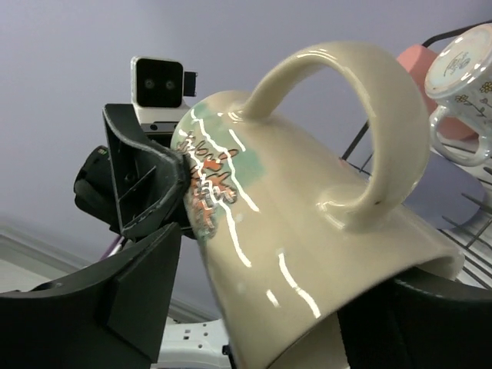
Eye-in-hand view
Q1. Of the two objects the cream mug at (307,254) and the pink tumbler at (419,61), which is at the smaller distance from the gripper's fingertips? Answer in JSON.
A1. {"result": "cream mug"}

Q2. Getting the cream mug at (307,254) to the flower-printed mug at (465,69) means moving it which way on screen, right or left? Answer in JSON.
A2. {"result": "right"}

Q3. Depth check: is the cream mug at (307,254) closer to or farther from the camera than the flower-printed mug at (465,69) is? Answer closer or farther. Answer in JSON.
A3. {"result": "closer"}

